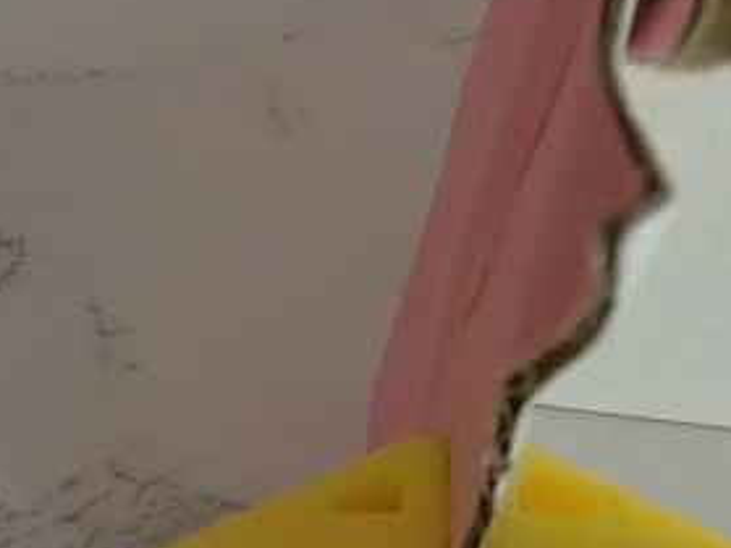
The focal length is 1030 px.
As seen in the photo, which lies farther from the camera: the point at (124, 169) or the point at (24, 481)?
point at (124, 169)
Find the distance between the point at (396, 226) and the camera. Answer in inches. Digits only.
7.2
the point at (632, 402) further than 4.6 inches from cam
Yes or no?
Yes.
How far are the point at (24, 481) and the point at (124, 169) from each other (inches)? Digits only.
2.2
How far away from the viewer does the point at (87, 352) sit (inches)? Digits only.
6.3
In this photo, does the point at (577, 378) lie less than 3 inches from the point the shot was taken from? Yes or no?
No.
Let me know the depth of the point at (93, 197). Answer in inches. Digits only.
6.9
